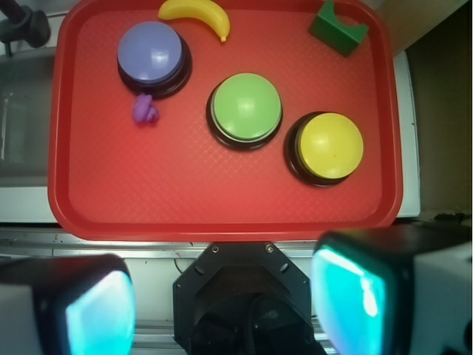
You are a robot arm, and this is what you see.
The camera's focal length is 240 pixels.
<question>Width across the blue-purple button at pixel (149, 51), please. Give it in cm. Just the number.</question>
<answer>8.3</answer>
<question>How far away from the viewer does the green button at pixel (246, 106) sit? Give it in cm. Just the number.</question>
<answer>25.4</answer>
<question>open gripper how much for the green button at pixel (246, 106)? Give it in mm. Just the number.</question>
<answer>72</answer>
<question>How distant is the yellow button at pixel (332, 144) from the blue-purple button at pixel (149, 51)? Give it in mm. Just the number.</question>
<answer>217</answer>
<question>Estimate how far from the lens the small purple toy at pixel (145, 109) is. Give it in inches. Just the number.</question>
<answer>10.2</answer>
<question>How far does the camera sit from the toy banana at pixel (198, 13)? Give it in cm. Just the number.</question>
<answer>27.8</answer>
